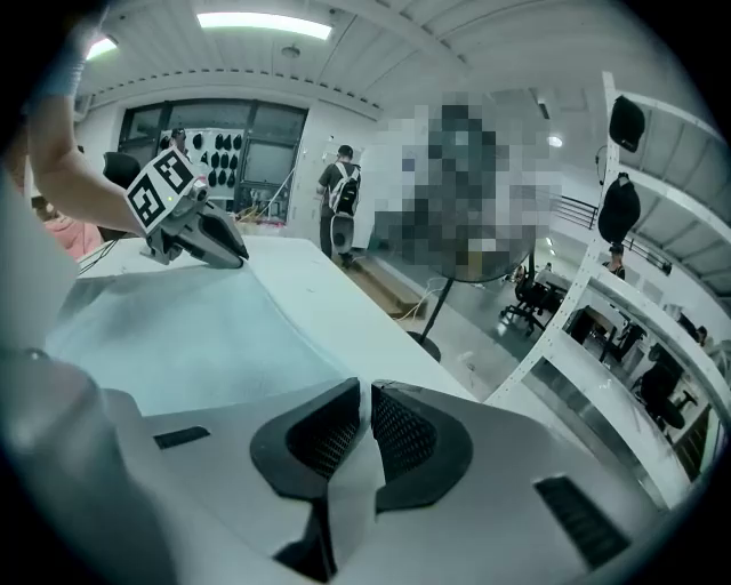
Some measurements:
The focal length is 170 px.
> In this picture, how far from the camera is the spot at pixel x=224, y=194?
2.19m
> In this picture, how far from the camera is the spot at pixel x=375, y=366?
0.16m
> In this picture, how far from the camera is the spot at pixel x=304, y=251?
0.44m
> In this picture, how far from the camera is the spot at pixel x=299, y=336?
0.17m
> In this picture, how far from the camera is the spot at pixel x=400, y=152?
2.76m
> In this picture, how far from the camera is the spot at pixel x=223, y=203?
2.24m
